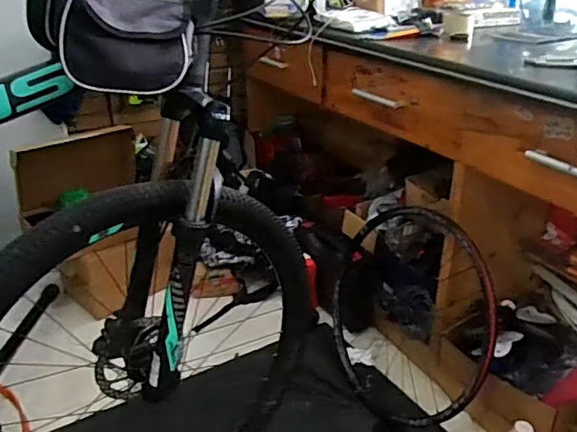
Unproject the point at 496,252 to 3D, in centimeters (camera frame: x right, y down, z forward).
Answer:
(51.7, 9.0, 135.0)

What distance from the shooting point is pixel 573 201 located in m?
0.999

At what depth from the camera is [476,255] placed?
1.256 metres

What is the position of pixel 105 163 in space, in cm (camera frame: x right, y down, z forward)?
(-70.7, -20.2, 212.0)

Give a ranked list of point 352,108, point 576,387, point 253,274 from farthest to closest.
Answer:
point 253,274 > point 352,108 > point 576,387

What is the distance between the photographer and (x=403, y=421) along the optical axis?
137.3cm

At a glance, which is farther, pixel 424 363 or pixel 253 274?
pixel 253 274

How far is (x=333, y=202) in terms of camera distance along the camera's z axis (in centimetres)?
175.1

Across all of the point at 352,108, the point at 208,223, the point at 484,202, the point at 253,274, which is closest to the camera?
the point at 208,223

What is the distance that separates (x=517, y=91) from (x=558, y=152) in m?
0.136

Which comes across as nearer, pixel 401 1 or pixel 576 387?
pixel 576 387

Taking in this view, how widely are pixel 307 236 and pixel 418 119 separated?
24.90 inches

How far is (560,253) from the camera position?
1.321 metres

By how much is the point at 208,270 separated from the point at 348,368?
61.1cm

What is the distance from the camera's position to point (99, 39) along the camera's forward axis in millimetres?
620

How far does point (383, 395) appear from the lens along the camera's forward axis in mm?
1468

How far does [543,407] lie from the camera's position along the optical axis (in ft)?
3.888

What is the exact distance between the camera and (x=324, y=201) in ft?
5.715

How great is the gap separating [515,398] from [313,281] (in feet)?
2.454

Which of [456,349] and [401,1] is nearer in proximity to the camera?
[456,349]

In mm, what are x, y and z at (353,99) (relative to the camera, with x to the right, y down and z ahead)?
(189, -341, 1583)

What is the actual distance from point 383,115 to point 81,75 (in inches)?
38.28

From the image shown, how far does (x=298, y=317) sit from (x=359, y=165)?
997 mm
